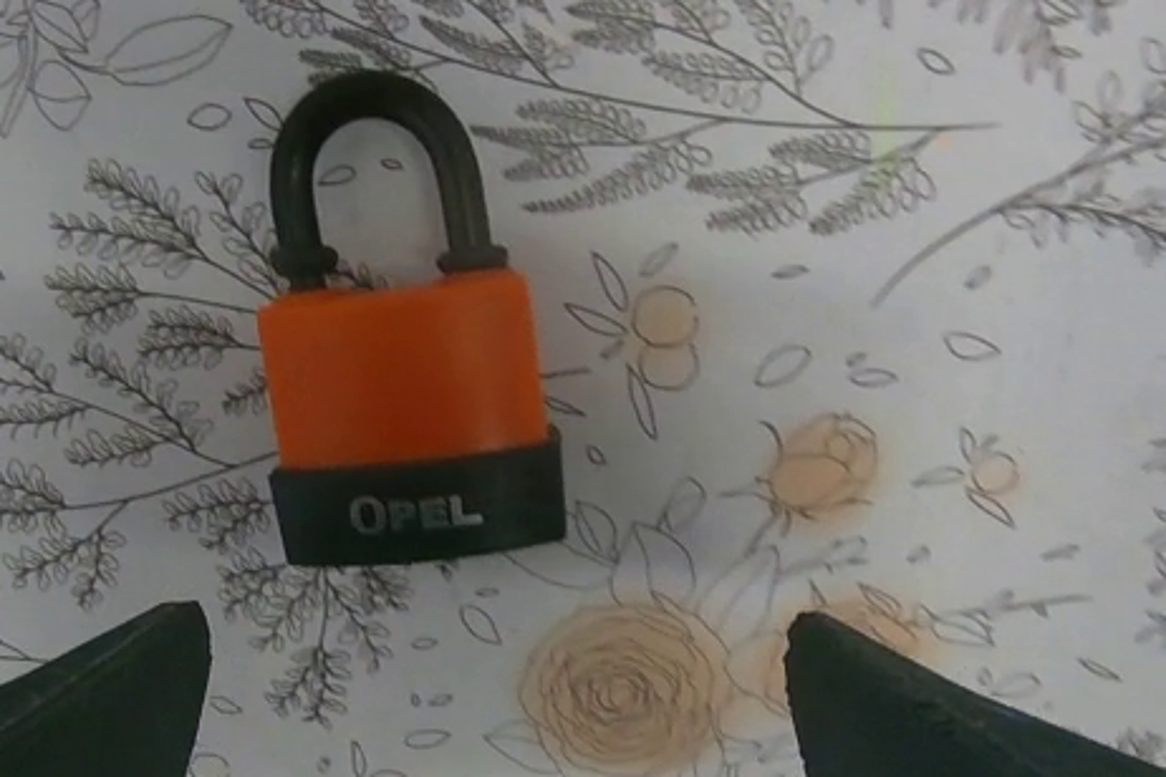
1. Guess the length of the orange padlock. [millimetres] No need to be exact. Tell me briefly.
It's about 72 millimetres long.
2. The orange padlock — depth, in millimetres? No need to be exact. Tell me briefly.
Roughly 148 millimetres.
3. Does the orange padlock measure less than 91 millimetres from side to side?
yep
